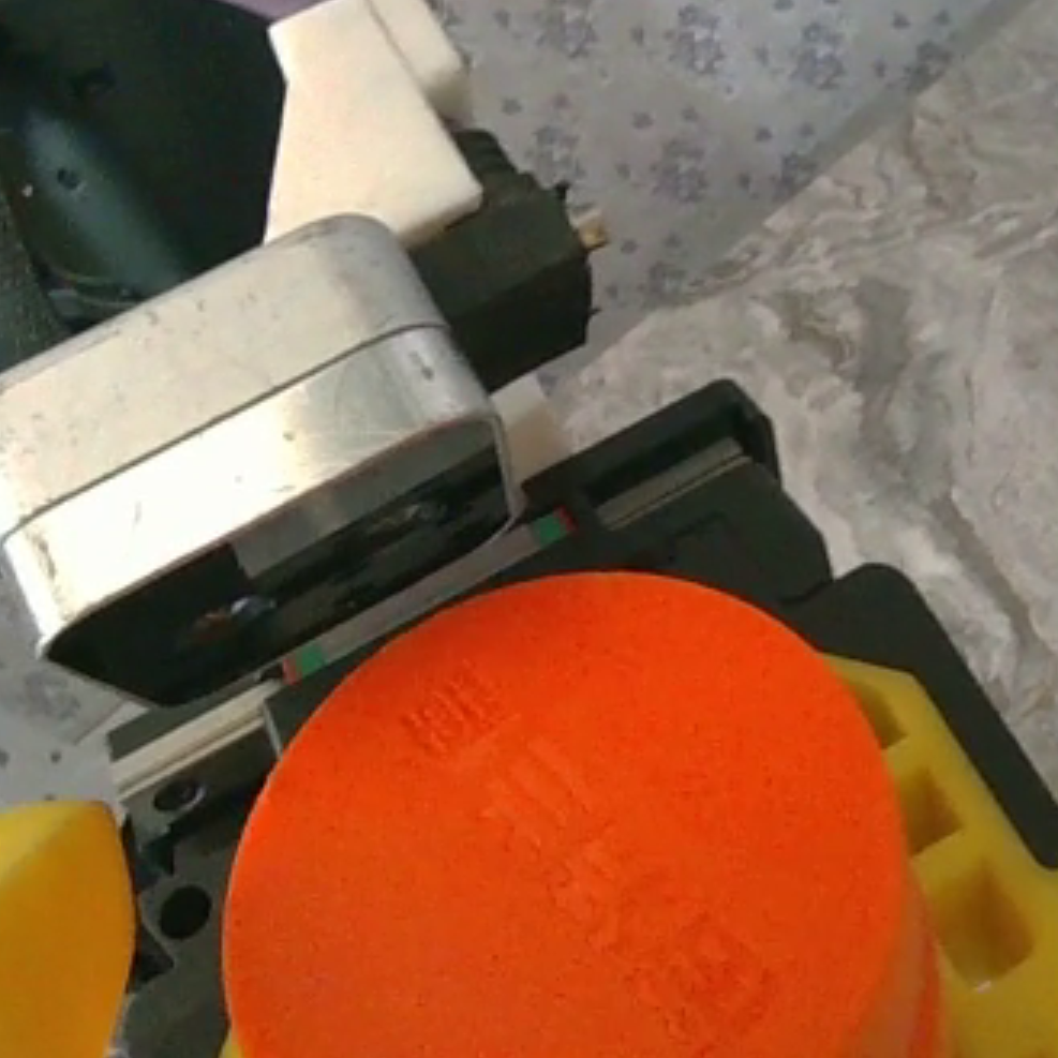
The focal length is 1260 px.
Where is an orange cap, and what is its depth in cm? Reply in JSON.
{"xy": [574, 889], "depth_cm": 8.3}
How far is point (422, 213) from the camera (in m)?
0.118
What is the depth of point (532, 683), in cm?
9.6
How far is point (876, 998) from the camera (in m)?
0.078
